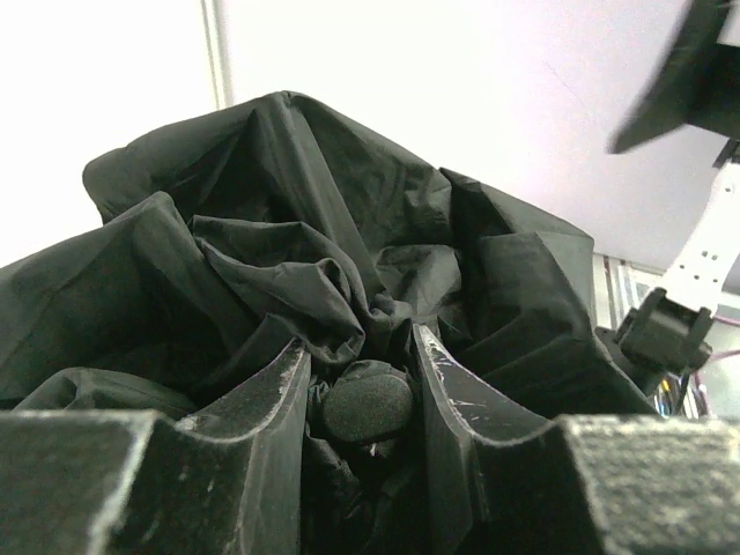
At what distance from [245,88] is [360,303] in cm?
83.4

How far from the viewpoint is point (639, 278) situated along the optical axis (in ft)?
2.621

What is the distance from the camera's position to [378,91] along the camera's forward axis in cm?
77.6

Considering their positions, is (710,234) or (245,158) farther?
(710,234)

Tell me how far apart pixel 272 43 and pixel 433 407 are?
85.0 centimetres

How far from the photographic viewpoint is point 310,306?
137mm

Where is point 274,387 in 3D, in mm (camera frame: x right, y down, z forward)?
(-21, 23, 96)

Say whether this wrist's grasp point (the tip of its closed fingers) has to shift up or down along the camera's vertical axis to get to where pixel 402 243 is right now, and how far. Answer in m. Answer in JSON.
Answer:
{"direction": "up", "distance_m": 0.034}

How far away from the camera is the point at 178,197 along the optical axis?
0.176 metres

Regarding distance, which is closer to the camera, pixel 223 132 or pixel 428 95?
pixel 223 132

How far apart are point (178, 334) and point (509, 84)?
0.694 m

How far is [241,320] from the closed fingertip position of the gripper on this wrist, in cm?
4.5

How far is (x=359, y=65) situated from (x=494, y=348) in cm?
71.6

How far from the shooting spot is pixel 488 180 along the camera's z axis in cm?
80.8

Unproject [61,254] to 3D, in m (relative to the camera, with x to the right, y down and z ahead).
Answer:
(-0.104, -0.009, 0.149)

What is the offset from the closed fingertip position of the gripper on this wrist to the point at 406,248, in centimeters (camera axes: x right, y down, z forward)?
(1.6, -3.2, 4.5)

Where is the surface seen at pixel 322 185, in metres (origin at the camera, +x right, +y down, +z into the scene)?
(-0.020, -0.037, 0.177)

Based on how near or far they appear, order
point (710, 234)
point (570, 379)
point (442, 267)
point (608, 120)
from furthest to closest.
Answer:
point (608, 120)
point (710, 234)
point (442, 267)
point (570, 379)

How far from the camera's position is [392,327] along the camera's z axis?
0.450 feet

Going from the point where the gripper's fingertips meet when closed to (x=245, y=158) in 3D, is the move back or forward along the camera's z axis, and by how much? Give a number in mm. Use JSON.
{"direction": "forward", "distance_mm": 27}

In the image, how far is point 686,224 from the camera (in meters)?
0.751

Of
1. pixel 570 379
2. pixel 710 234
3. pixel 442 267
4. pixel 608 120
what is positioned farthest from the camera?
pixel 608 120

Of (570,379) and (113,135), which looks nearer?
(570,379)

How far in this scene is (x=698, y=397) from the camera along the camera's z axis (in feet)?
1.937

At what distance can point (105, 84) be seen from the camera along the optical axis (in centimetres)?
68.4

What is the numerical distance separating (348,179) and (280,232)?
0.041 meters

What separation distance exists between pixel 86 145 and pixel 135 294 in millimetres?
659
